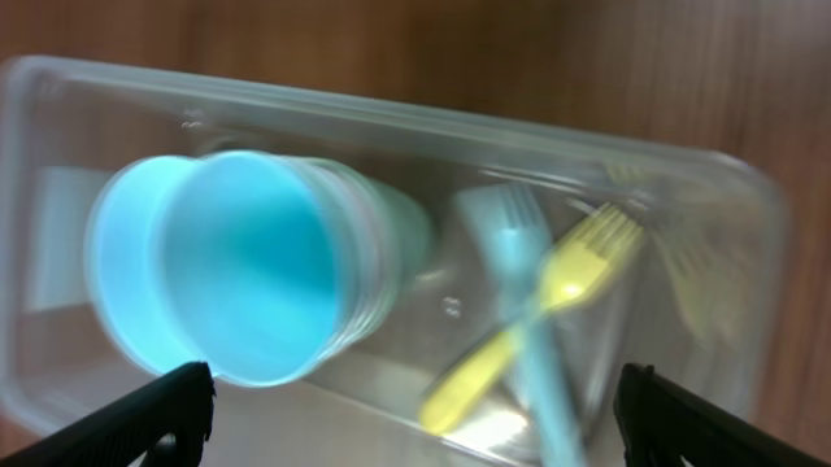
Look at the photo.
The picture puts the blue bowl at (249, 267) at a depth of 6 inches.
